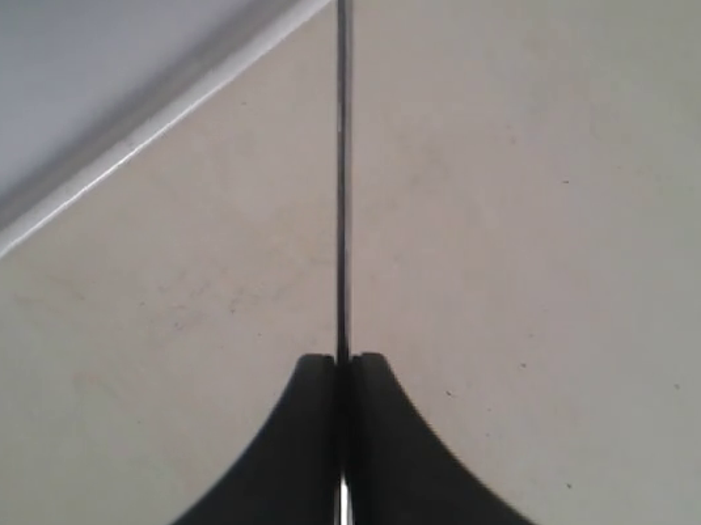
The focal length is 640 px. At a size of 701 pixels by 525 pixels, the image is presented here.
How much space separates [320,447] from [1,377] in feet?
0.56

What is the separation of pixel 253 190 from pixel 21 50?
0.302 feet

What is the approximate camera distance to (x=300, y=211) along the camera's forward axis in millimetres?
221

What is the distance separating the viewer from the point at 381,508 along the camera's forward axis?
0.07 metres

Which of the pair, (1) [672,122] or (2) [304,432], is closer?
(2) [304,432]

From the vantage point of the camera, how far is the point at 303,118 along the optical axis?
0.22 meters

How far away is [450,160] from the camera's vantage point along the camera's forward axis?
0.22 meters

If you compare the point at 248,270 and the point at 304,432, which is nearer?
the point at 304,432

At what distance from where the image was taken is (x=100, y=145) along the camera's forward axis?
214mm

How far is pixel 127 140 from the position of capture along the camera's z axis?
21.2 cm

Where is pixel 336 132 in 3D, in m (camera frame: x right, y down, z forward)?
(-0.005, -0.045, 0.222)

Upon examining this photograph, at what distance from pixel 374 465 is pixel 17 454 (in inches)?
7.04

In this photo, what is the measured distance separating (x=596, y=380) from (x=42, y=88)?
21.2 cm

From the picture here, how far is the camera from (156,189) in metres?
0.22

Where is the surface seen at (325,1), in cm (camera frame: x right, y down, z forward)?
(-0.8, -8.8, 21.5)

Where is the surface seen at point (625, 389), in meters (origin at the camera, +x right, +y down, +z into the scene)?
(0.093, 0.043, 0.225)

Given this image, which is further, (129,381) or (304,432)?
(129,381)

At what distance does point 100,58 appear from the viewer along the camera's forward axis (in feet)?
0.71

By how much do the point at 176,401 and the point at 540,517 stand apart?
0.13 m

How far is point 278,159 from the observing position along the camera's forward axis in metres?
0.22

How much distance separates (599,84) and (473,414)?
0.12m
